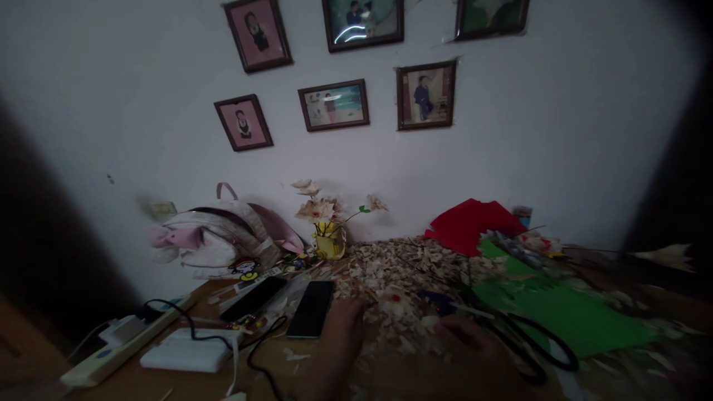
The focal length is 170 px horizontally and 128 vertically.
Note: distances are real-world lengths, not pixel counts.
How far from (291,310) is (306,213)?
0.302 m

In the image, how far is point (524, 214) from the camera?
54.7 cm

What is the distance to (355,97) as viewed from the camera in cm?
51.2

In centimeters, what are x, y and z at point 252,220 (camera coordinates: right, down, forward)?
(-32.4, 9.1, 54.5)

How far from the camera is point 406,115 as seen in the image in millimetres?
513

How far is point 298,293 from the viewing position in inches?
17.85

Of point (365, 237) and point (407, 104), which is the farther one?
point (365, 237)

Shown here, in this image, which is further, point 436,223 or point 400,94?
point 436,223

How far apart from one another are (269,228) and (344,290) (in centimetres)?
41.9

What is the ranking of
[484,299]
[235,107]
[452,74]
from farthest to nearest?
[235,107] → [452,74] → [484,299]

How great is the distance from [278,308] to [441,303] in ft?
1.200

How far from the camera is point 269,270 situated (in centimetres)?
54.9

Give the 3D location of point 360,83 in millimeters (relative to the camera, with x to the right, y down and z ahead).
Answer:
(13, -442, 502)

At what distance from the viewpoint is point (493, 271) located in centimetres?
46.0

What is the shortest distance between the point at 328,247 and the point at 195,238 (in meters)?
0.349

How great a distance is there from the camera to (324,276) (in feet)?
1.708

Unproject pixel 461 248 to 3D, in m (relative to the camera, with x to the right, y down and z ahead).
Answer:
(0.333, 0.211, 0.549)

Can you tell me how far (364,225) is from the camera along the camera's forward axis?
67.3cm

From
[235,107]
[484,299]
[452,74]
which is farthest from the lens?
[235,107]

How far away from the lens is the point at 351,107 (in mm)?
520

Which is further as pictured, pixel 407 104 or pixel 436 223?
pixel 436 223

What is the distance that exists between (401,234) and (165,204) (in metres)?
1.021

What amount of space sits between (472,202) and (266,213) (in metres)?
0.740
